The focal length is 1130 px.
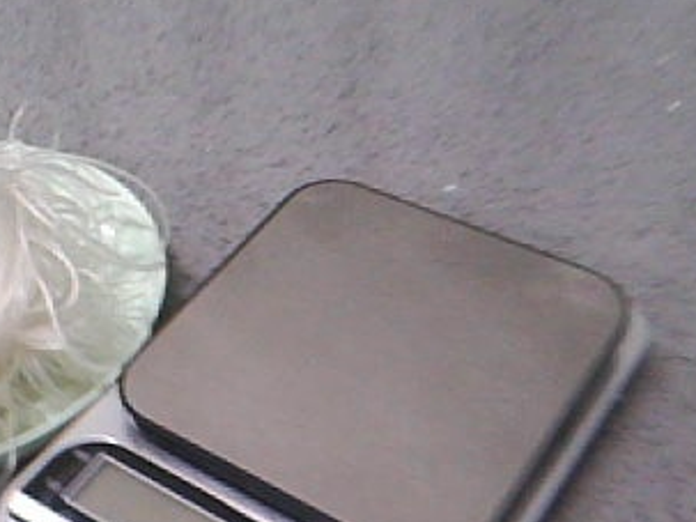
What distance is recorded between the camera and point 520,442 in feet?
1.190

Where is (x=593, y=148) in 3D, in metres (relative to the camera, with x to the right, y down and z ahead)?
(0.109, -0.050, 0.534)

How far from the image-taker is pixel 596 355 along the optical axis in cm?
38.9

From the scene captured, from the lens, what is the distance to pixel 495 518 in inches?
13.46

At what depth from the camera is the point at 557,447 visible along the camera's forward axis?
1.228 feet

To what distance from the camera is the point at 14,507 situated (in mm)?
353

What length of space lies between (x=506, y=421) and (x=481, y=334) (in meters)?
0.038

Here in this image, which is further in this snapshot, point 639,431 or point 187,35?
point 187,35

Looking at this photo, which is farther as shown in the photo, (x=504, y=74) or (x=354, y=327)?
(x=504, y=74)

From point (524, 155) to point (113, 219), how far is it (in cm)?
19.0

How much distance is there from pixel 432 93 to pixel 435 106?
12 millimetres

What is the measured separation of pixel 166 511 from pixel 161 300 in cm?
9.4

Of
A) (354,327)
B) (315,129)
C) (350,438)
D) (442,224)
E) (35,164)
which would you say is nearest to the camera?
(350,438)

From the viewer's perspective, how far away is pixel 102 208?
47.1 cm

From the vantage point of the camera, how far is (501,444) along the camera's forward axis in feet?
1.187

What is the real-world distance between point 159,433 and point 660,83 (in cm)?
32.6

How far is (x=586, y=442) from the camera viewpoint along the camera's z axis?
40.9 cm

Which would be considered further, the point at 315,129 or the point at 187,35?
the point at 187,35

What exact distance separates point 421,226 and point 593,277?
2.53 inches

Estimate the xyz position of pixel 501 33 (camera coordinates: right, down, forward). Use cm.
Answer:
(7.7, -11.6, 60.4)

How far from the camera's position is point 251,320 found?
397 millimetres

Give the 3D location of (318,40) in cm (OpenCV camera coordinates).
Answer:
(-1.6, -11.4, 60.0)

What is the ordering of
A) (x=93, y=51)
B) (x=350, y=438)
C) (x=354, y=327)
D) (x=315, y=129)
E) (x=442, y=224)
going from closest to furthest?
(x=350, y=438)
(x=354, y=327)
(x=442, y=224)
(x=315, y=129)
(x=93, y=51)
